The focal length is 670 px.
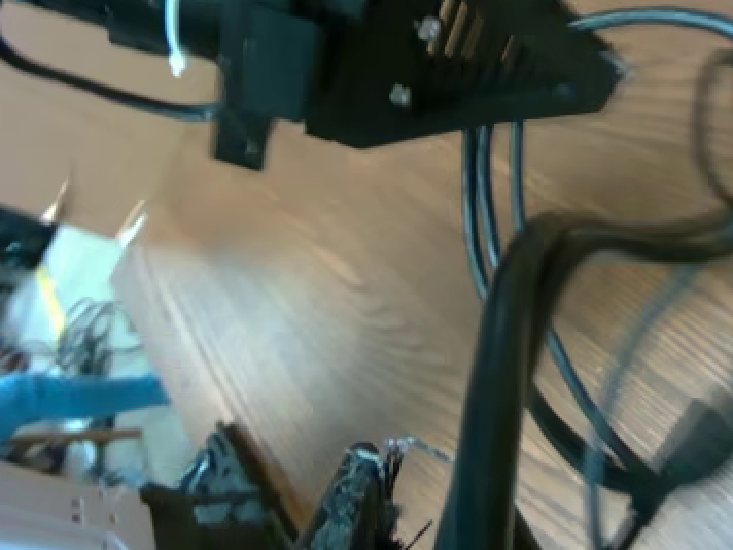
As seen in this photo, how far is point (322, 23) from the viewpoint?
0.155 metres

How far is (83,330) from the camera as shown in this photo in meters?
2.882

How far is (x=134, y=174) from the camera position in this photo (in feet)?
3.123

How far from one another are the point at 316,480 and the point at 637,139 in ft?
1.291

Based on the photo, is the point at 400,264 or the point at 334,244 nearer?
the point at 400,264

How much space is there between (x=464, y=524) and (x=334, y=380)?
21.90 inches

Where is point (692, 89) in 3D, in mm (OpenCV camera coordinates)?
(231, -131, 444)

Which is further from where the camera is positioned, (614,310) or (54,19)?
(54,19)

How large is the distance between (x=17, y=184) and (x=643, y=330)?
781mm

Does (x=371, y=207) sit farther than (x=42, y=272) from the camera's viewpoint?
No

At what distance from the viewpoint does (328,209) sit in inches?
27.40

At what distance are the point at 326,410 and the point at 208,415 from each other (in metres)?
0.182

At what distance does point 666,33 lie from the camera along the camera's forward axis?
18.48 inches

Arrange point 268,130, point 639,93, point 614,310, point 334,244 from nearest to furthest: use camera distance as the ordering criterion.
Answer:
point 268,130 → point 614,310 → point 639,93 → point 334,244

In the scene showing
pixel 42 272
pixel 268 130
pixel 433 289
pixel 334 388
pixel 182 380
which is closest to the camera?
pixel 268 130

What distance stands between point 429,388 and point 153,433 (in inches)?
72.26

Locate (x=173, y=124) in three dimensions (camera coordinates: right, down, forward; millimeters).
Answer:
(-263, -209, 945)

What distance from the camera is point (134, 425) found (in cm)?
224.8

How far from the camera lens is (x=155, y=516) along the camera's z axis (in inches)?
19.51

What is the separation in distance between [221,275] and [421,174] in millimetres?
304

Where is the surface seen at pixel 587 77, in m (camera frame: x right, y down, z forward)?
(0.064, -0.057, 0.185)

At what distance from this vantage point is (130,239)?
0.993 meters

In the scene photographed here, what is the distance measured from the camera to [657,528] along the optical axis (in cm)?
39.2
